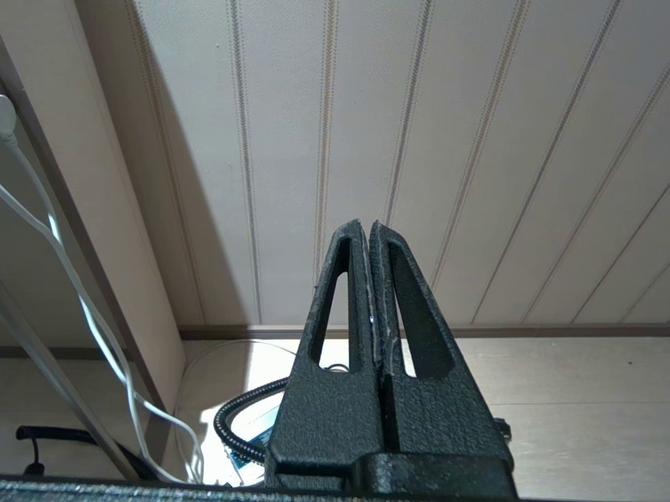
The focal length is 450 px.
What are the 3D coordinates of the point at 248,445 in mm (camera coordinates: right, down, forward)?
(-156, 353, 803)

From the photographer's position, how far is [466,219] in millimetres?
756

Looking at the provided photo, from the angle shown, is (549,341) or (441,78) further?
(549,341)

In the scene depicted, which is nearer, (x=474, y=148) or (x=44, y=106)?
(x=44, y=106)

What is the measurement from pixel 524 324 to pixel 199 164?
2.409ft

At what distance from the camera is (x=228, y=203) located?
758mm

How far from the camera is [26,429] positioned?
804 millimetres

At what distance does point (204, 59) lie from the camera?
583mm

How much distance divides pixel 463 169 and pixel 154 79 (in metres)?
0.462

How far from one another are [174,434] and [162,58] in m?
0.679

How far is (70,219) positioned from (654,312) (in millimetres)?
1056

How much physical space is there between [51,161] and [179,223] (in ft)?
1.125

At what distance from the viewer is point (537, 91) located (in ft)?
1.945

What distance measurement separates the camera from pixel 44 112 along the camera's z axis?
1.432ft

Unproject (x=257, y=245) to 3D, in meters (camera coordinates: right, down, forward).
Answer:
(-0.142, -0.010, 0.825)

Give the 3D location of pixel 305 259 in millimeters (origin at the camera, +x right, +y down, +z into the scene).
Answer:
(-56, 15, 843)

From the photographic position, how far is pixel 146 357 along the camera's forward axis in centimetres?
72.7

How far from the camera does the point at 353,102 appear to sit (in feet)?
2.029

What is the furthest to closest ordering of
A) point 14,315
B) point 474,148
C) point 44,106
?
point 474,148 > point 44,106 > point 14,315

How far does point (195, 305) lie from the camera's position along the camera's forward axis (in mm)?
958

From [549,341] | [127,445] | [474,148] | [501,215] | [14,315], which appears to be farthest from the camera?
[549,341]

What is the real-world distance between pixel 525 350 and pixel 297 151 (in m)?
0.669

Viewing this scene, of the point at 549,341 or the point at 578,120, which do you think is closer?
the point at 578,120
